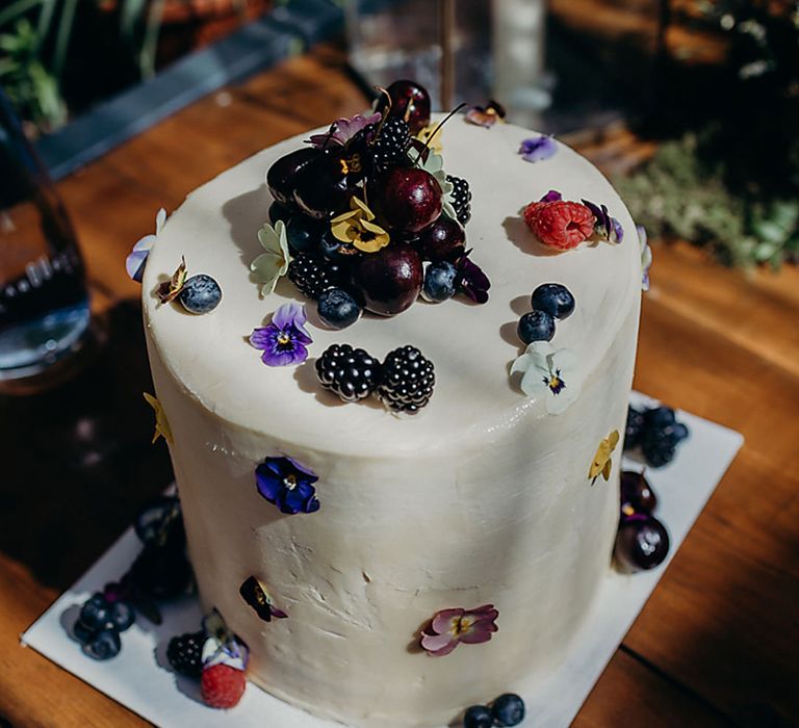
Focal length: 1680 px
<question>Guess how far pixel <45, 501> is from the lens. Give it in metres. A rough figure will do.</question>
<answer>0.77 metres or so.</answer>
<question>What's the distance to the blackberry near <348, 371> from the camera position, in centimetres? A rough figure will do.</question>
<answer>Estimated at 56 centimetres.</answer>
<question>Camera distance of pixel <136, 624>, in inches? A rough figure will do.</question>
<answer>The camera is 28 inches from pixel <136, 624>.</answer>
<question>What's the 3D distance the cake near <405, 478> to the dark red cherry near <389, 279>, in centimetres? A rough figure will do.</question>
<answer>It's about 7 centimetres.</answer>
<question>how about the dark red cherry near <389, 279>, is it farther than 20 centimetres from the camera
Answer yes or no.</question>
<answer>yes</answer>
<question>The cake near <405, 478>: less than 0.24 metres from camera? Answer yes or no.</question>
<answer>no</answer>
